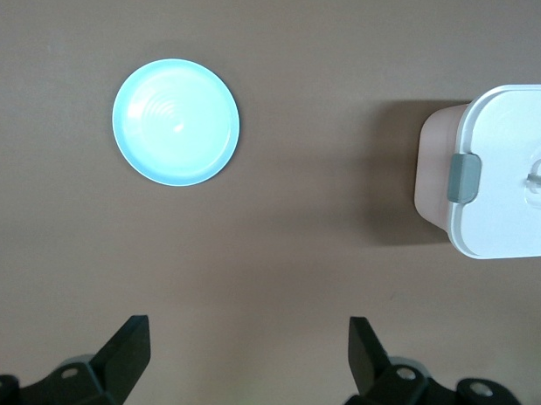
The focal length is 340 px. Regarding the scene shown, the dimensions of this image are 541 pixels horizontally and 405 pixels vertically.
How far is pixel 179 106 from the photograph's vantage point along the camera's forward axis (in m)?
0.514

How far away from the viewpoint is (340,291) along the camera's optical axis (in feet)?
2.061

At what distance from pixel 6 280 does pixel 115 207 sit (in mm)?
213

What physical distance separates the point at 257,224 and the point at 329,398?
40.1 cm

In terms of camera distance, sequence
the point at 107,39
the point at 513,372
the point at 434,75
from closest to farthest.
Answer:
the point at 107,39 → the point at 434,75 → the point at 513,372

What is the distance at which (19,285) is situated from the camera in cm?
54.2

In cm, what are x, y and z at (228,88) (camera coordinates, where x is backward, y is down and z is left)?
(-52.4, -17.6, 6.5)

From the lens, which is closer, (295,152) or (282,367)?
(295,152)

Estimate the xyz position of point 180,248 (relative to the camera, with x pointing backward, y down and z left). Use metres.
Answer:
(-0.566, 0.077, 0.151)

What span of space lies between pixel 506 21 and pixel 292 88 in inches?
14.94

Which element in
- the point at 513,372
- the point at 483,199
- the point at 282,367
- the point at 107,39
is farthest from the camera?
the point at 513,372

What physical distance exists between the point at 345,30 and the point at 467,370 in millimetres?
723

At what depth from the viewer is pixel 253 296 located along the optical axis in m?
0.605

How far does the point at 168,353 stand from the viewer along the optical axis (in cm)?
60.4

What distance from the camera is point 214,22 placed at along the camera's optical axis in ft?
1.647

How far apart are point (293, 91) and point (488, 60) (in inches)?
13.48

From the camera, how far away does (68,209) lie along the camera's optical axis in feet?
1.732

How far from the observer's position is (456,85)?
577 mm

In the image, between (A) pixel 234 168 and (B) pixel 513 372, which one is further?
(B) pixel 513 372

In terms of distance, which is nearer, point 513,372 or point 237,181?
point 237,181

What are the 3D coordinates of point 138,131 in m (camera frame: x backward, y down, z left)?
(-0.514, -0.108, 0.200)

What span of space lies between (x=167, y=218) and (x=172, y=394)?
343 millimetres

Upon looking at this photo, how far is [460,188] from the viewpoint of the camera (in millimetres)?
443
